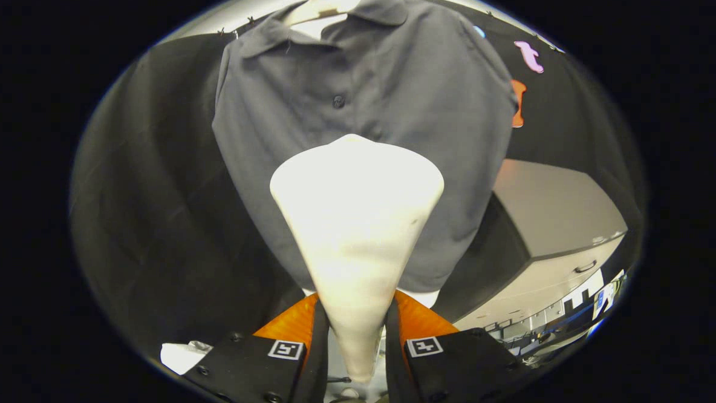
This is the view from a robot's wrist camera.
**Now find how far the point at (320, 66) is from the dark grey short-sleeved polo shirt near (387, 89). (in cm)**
7.9 cm

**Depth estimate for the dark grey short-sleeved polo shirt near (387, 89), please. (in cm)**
17.8 cm

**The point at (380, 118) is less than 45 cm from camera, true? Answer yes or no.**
yes

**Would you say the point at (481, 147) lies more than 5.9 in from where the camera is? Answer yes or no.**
yes

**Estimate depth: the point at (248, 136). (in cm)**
22.2 cm

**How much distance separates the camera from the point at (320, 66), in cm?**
16.3 cm

